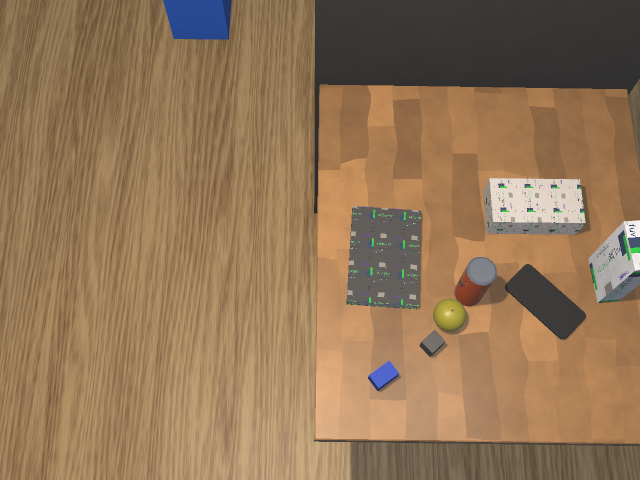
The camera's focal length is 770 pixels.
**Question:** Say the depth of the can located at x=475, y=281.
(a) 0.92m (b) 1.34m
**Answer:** (b)

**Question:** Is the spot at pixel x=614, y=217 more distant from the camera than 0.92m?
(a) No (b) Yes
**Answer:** (b)

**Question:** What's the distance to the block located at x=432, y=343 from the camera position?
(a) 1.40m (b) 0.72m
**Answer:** (a)

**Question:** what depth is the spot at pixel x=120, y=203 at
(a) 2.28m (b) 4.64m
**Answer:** (a)

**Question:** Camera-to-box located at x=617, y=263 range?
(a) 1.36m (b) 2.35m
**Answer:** (a)

